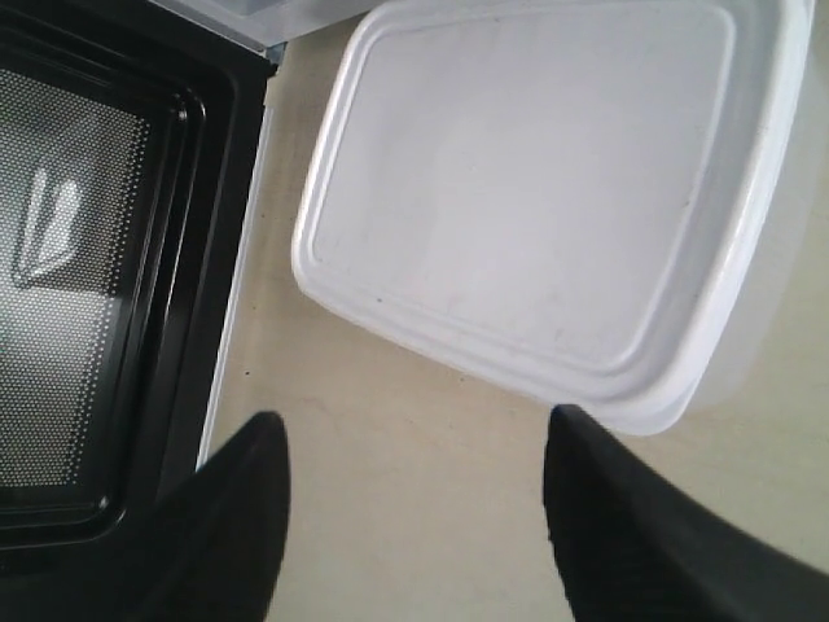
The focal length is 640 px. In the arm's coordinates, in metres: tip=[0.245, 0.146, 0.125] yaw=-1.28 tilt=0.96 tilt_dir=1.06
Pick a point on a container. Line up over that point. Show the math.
Container: pixel (531, 195)
Spot straight below the gripper: (691, 462)
Gap right in the picture ≈ -0.022 m
Gap up in the picture ≈ 0.086 m
Picture right, in the arm's axes = (cos(yaw), sin(yaw)) = (cos(-1.28), sin(-1.28)) = (0.287, -0.958)
Picture up, in the arm's axes = (-sin(yaw), cos(yaw)) = (0.958, 0.287)
Move = gap right × picture right + gap up × picture up = -0.022 × (0.287, -0.958) + 0.086 × (0.958, 0.287) = (0.076, 0.046) m
Goal = tip + move = (0.245, 0.146) + (0.076, 0.046) = (0.321, 0.192) m
Length of the move = √(0.076² + 0.046²) = 0.089 m
Lined up to begin with (within 0.02 m)? 0.089 ≥ 0.02, so no
